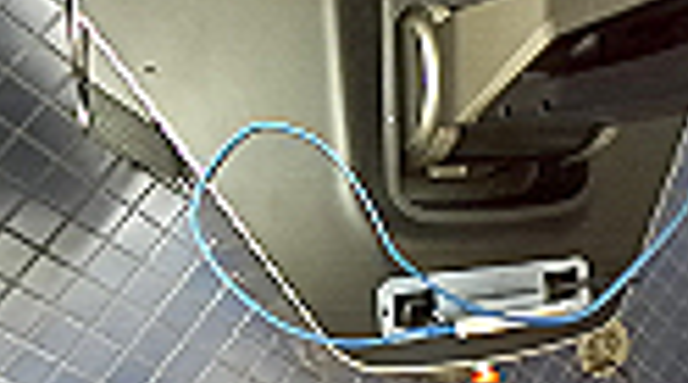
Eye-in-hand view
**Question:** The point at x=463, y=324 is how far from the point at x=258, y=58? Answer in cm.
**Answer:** My estimate is 26.1 cm.

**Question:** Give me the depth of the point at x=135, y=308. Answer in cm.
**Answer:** That's 64.4 cm.

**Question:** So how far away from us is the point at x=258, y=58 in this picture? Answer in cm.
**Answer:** That's 39.5 cm.

